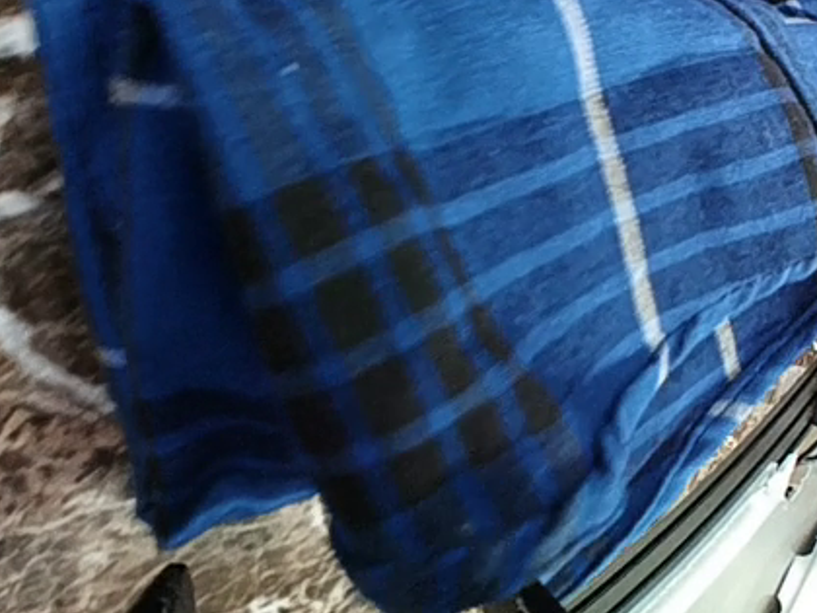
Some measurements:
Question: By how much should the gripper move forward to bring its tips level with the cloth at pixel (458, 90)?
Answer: Approx. 25 mm.

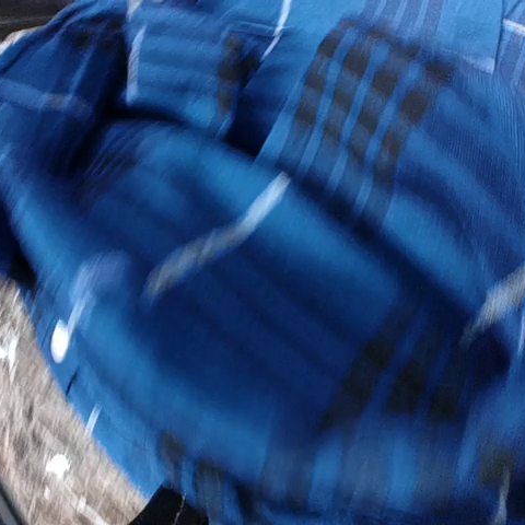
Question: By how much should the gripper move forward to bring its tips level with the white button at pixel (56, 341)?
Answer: Approx. 43 mm.

